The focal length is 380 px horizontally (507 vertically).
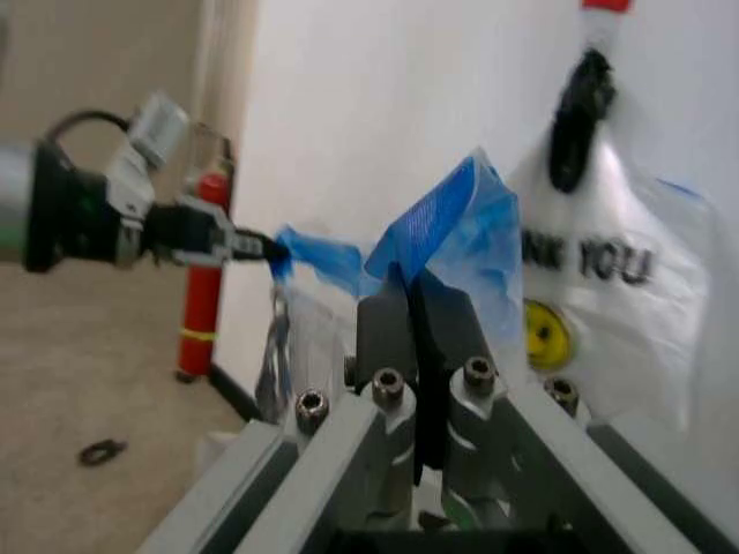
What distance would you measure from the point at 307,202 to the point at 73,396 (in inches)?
23.31

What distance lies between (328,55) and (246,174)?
32.7 cm

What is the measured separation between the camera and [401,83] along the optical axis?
65.1 cm

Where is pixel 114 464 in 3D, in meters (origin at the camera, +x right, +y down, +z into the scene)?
(-0.453, 0.249, 0.668)

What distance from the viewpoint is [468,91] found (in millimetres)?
573

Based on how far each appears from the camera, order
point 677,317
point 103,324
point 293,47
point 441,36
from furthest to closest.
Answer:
point 103,324 > point 293,47 > point 441,36 > point 677,317

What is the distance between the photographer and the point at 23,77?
4.855ft

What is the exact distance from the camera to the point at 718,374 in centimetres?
38.8

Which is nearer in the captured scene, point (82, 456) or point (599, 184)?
point (599, 184)

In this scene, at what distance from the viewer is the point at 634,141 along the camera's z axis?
1.440 ft

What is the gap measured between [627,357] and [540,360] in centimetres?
9.7

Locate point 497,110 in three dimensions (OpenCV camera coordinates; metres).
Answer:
(0.190, -0.186, 0.544)

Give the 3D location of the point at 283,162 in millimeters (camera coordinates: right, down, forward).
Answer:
(-190, -203, 857)

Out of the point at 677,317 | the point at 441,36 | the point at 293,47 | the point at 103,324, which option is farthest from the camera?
the point at 103,324

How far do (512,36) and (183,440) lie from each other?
2.694 ft

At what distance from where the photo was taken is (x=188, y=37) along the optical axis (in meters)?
1.888

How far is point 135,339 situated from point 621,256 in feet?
3.911

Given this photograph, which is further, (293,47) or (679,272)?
(293,47)

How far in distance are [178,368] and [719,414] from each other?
1.098 meters

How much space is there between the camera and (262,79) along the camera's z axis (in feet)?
2.978

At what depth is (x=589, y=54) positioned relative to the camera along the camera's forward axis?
451 millimetres

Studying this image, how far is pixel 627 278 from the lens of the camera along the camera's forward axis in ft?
1.285

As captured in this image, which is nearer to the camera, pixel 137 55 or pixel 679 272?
pixel 679 272
